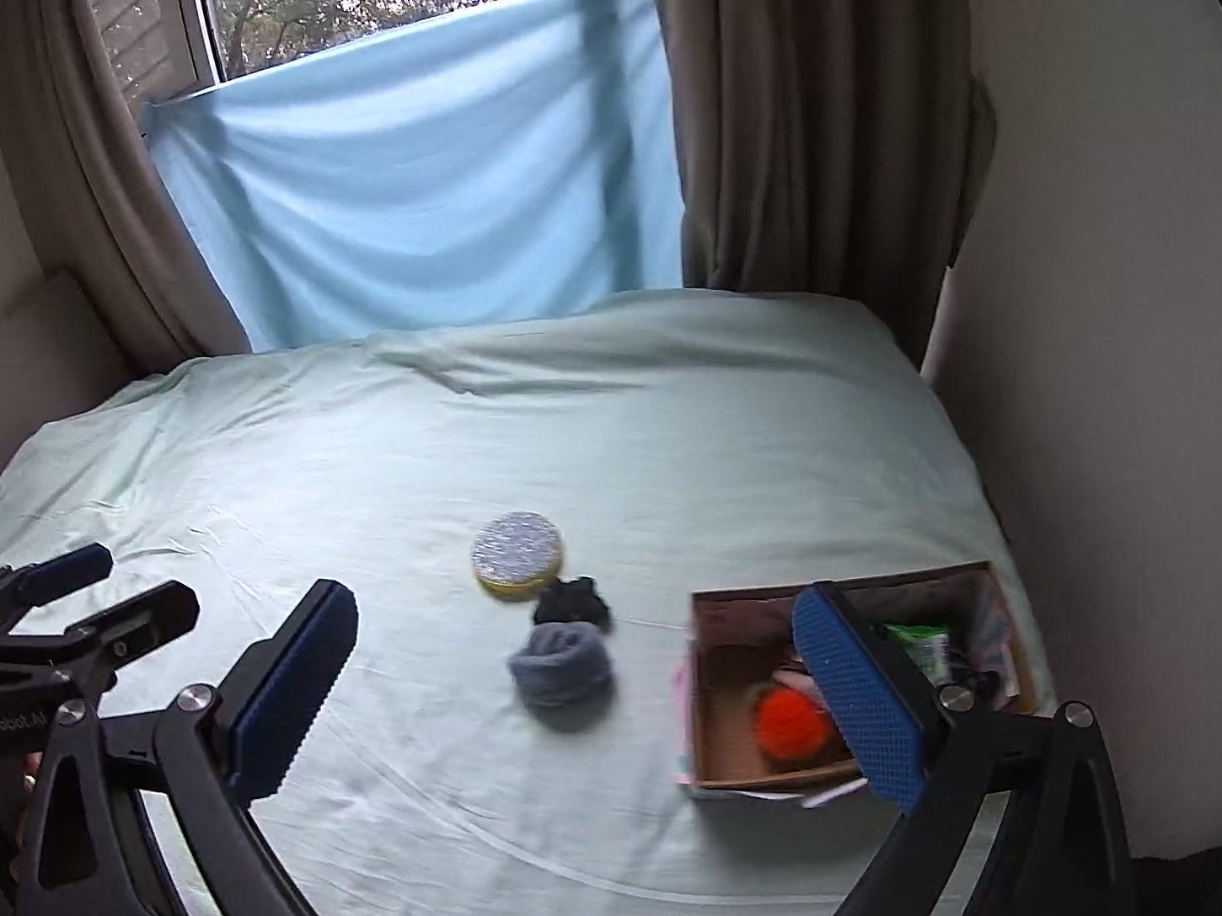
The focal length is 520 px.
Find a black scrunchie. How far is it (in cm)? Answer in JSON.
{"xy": [570, 603], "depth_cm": 50.3}
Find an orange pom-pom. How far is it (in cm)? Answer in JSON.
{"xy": [791, 722], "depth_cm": 34.8}
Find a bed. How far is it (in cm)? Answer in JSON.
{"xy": [655, 412], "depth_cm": 69.6}
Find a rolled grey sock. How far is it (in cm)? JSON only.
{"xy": [561, 663], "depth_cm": 42.4}
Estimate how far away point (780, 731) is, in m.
0.349
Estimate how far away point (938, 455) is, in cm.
55.9
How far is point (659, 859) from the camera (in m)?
0.332
